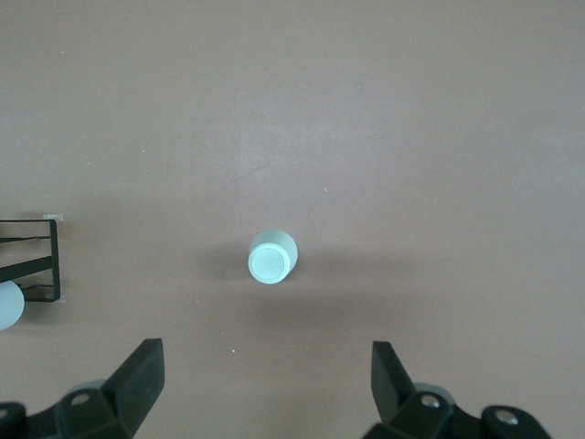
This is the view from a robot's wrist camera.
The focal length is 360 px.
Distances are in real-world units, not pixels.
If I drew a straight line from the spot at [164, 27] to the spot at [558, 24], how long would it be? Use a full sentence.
Taking depth into account, the spot at [164, 27] and the spot at [558, 24] are 0.589 m apart.
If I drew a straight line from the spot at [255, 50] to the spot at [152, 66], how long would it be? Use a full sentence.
Taking depth into account, the spot at [255, 50] and the spot at [152, 66] are 0.160 m apart.
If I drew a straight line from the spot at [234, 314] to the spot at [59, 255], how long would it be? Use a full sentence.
Taking depth into account, the spot at [234, 314] and the spot at [59, 255] are 0.296 m apart.
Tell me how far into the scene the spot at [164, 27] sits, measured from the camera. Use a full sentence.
The spot at [164, 27] sits 0.530 m from the camera.
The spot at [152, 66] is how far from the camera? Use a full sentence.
Along the camera's viewing axis, the spot at [152, 66] is 0.535 m out.
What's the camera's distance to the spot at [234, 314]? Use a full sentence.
By my estimate, the spot at [234, 314] is 0.567 m from the camera.
